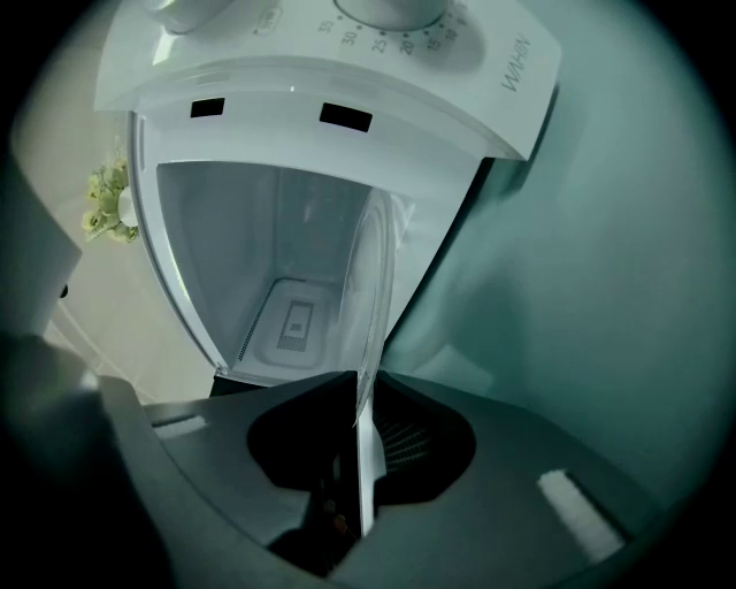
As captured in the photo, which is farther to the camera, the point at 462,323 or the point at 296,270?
the point at 296,270

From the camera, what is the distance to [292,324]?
1.132ft

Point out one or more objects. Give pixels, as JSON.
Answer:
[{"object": "turntable plate", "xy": [376, 288]}]

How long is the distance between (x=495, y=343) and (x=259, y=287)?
38.1 centimetres

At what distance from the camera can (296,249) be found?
0.376 m

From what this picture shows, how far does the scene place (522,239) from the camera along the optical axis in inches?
2.69

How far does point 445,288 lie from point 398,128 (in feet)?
0.346

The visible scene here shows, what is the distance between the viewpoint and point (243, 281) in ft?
0.818

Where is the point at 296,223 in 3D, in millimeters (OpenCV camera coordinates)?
(-153, -134, 337)

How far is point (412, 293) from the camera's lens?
0.140 m

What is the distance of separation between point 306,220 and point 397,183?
0.302 metres

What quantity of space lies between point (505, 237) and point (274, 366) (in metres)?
0.327

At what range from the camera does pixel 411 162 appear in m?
0.079

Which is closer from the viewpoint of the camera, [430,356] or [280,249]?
[430,356]

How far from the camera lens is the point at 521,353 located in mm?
62

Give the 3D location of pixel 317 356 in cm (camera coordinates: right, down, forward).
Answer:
(-9.4, 12.6, 30.1)

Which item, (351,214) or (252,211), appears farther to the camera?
(351,214)

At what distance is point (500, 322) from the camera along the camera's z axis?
0.076 m
